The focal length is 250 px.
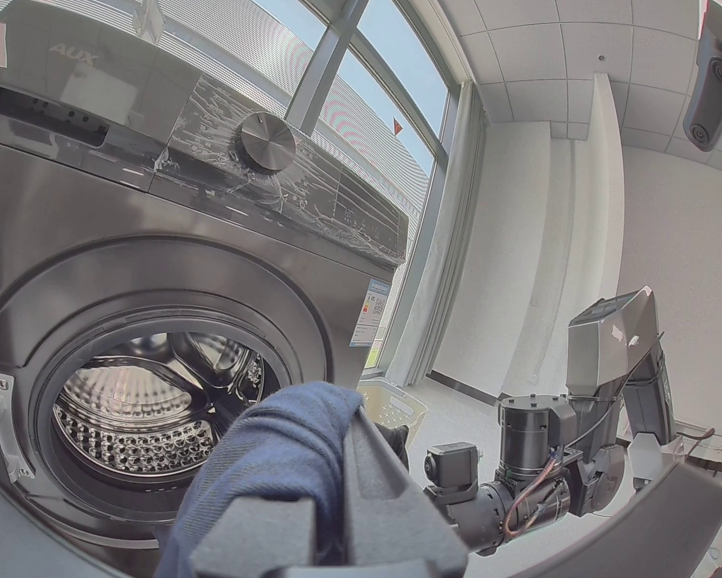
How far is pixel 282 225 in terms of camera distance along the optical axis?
0.800 ft

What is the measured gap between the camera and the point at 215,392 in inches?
21.05

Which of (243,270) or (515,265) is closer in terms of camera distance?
(243,270)

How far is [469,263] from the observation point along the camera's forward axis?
2.331 meters

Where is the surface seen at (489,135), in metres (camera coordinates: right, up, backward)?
(1.395, 1.564, -2.260)

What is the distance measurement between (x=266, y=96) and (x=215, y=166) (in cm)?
103.6

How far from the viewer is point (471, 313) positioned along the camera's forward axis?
228.3 cm

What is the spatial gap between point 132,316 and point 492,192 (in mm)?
2737

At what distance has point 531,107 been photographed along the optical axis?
1.821 metres

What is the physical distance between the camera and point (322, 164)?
0.268 meters

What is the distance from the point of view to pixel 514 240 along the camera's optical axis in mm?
2141

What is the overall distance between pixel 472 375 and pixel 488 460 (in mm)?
1129

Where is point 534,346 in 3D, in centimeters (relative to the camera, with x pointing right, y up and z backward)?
(158.0, -53.4, -207.9)

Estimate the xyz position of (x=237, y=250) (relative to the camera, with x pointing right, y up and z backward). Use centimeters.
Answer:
(-11.6, 3.6, -21.7)

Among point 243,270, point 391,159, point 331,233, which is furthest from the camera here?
point 391,159

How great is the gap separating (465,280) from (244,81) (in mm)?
2274

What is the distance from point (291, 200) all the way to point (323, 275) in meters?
0.103

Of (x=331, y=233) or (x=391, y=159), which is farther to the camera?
(x=391, y=159)

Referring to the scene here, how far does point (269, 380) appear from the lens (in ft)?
1.031

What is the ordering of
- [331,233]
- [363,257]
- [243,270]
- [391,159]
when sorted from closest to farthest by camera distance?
[243,270] < [331,233] < [363,257] < [391,159]

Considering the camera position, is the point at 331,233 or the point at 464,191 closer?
the point at 331,233

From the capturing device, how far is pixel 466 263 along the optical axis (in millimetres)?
2343

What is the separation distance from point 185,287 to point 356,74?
1.453 m
